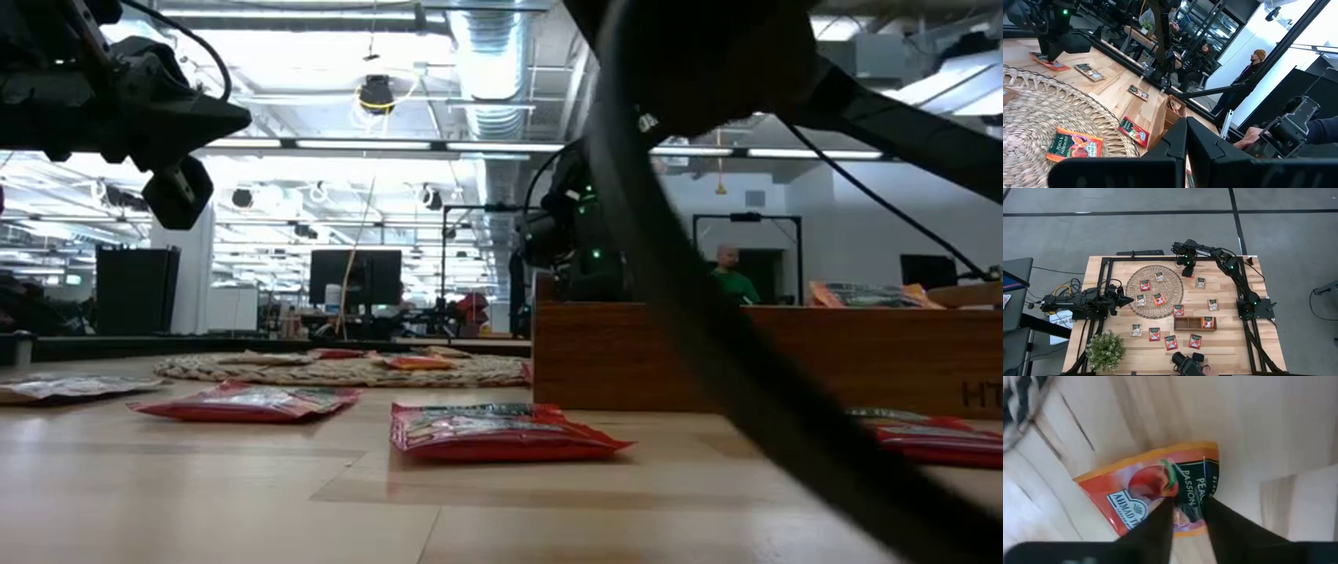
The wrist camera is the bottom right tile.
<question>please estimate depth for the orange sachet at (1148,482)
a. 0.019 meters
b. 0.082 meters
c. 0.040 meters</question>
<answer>b. 0.082 meters</answer>
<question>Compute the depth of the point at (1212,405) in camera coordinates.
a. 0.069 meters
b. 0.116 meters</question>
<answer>a. 0.069 meters</answer>
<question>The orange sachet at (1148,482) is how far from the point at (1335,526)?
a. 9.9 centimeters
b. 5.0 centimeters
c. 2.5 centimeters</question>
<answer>a. 9.9 centimeters</answer>
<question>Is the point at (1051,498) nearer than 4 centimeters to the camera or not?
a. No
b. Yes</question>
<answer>a. No</answer>
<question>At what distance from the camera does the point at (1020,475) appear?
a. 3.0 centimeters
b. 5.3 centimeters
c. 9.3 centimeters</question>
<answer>c. 9.3 centimeters</answer>
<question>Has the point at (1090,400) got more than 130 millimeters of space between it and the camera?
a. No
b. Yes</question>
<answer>a. No</answer>
